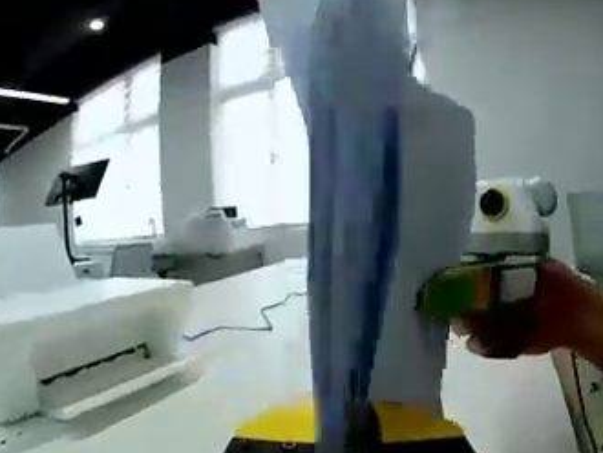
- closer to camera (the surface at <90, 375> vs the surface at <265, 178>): The surface at <90, 375>
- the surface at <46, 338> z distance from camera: 40.7 cm
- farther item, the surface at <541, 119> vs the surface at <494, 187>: The surface at <541, 119>
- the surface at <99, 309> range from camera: 48.6 cm
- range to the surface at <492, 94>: 213.3 cm
